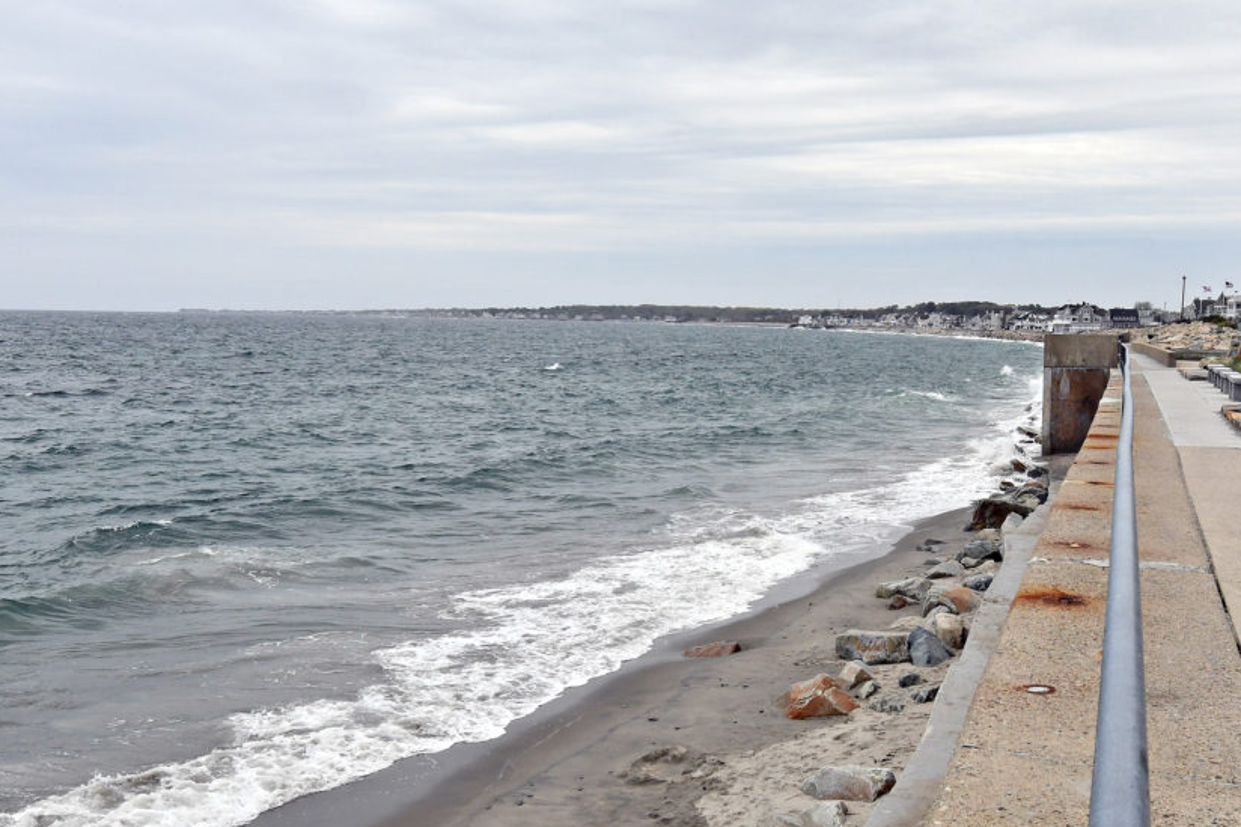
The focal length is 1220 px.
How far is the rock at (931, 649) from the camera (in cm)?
848.4
